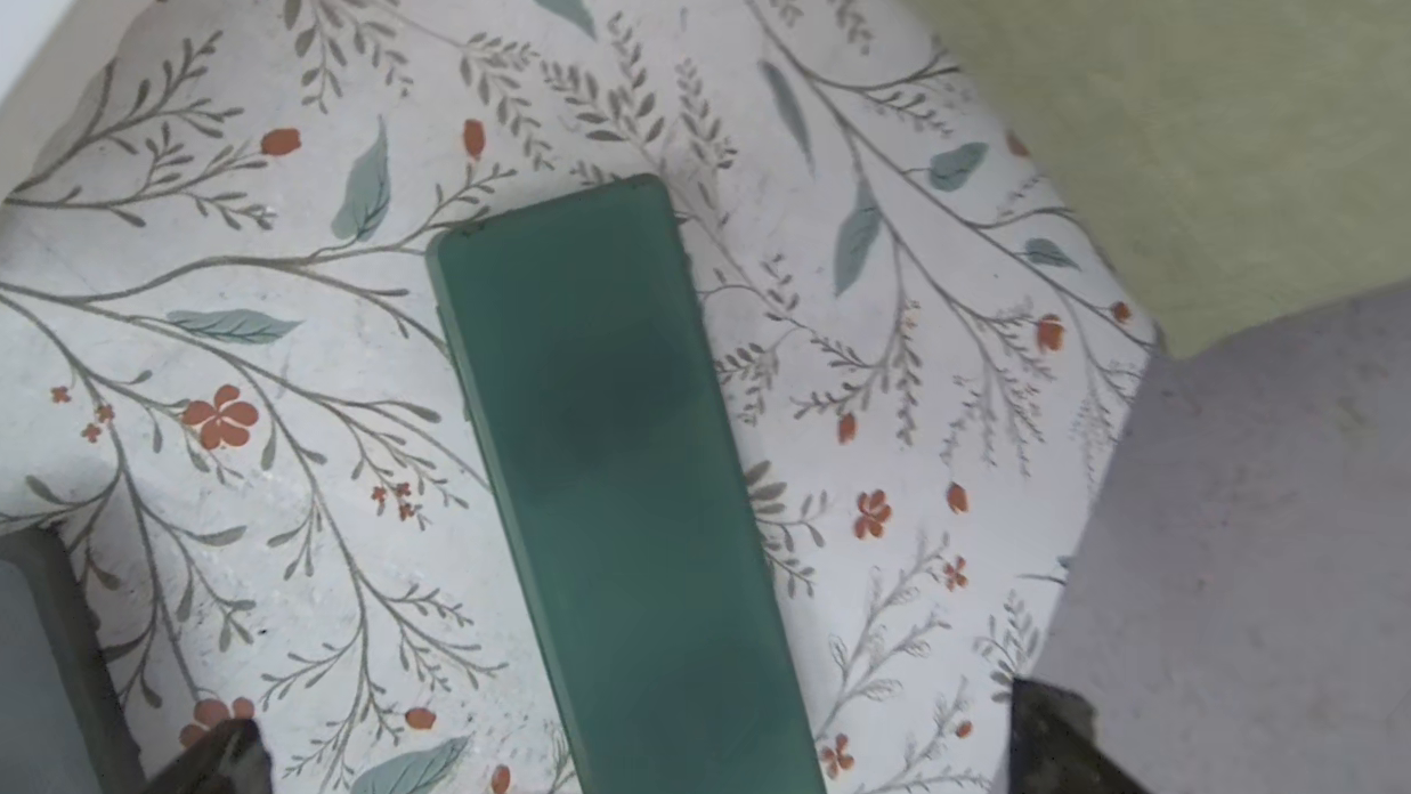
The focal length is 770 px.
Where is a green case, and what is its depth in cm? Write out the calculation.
Position in the image: (569, 308)
Opposite edges: (524, 593), (755, 528)
Span in the image = sqrt((755 - 524)^2 + (593 - 528)^2) = 240 px
Physical span ≈ 7.1 cm
Distance = focal length * physical span / span in the image = 770 * 7.1 / 240 = 22.8 cm
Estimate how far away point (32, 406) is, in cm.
18.3
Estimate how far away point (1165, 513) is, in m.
0.349
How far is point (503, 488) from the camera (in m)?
0.209
